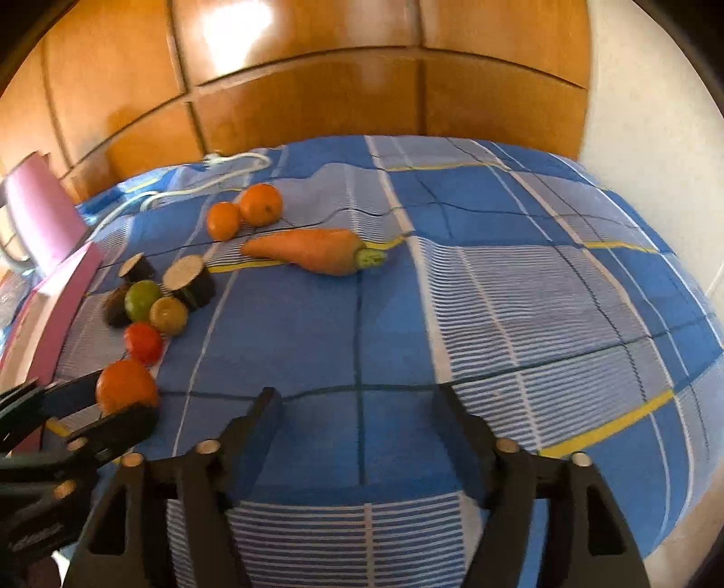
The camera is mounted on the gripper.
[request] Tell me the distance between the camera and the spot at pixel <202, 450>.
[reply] 0.068 m
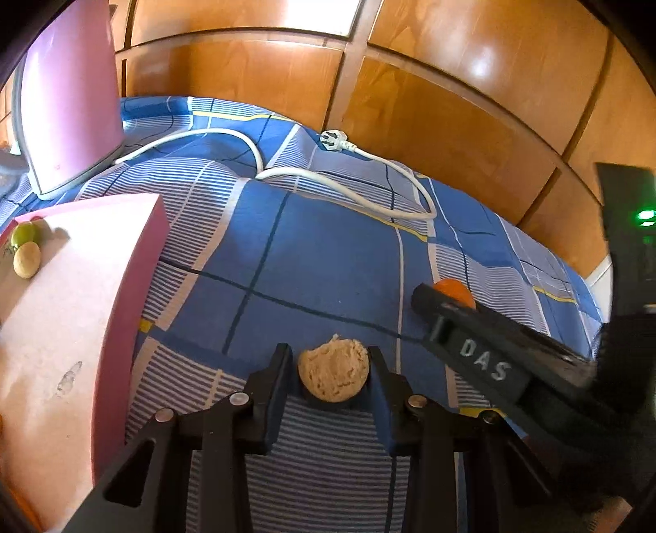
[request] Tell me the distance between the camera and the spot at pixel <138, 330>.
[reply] 0.105 m
